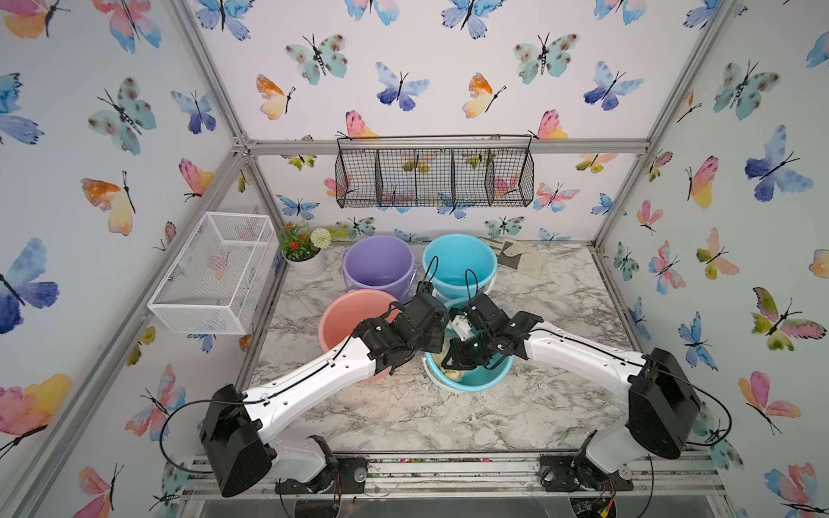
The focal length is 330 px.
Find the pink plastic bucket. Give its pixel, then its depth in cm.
(336, 315), 83.7 cm
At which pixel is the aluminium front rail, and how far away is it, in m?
(384, 472), 0.764 m
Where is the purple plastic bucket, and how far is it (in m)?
(383, 260), 0.952 m
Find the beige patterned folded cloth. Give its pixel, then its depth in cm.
(513, 254), 119.8 cm
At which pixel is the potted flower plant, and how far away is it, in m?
(304, 251), 1.021 m
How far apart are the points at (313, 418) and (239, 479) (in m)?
0.442
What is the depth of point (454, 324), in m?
0.782
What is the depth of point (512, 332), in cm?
60.2
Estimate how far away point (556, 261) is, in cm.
118.4
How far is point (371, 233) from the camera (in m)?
1.240
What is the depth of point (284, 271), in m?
1.214
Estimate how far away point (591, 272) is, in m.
1.152
